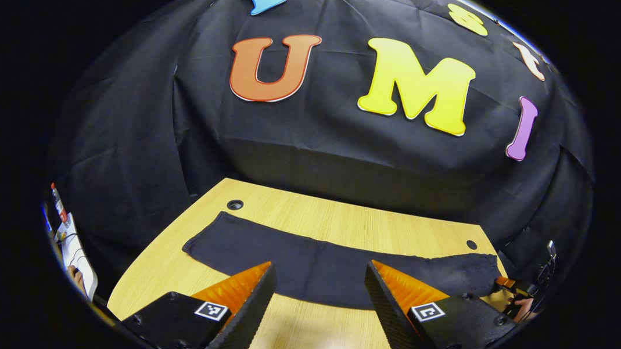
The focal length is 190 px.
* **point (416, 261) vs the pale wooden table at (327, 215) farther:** The pale wooden table at (327, 215)
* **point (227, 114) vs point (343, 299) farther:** Point (227, 114)
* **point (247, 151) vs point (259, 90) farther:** Point (247, 151)
